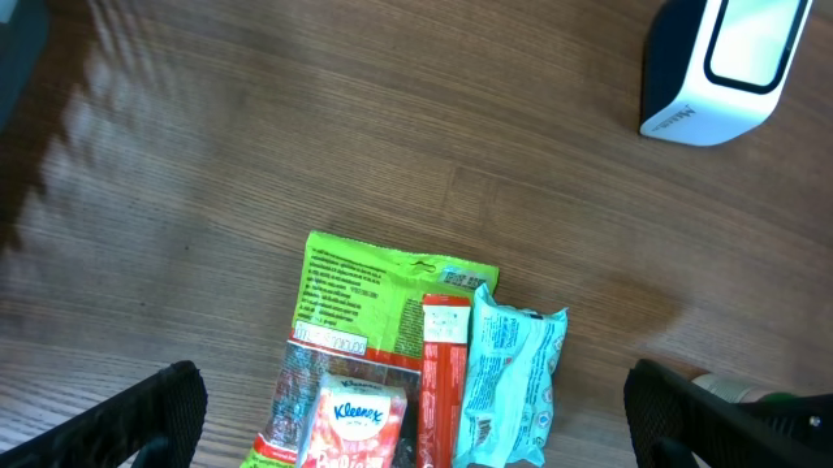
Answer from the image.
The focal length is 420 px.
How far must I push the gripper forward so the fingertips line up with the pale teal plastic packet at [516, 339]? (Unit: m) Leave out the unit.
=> 0.157
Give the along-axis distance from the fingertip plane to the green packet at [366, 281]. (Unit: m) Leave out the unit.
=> 0.172
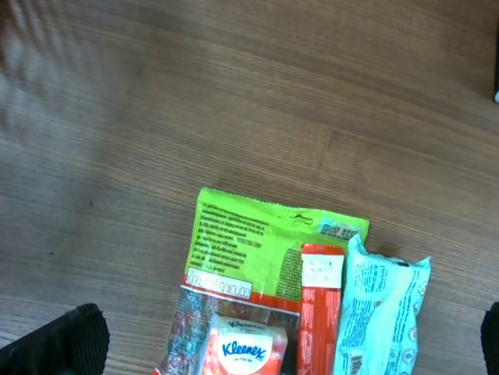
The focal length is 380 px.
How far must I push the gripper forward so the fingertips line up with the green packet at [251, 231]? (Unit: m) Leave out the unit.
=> 0.173
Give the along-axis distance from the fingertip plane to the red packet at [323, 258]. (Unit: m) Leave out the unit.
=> 0.166
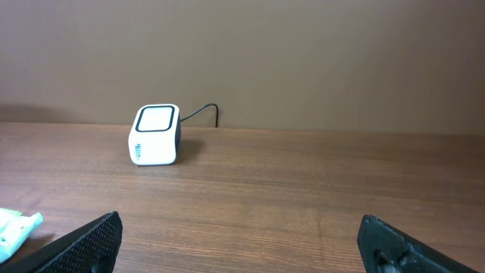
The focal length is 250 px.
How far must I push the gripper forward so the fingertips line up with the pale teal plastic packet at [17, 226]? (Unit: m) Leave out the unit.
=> 0.156
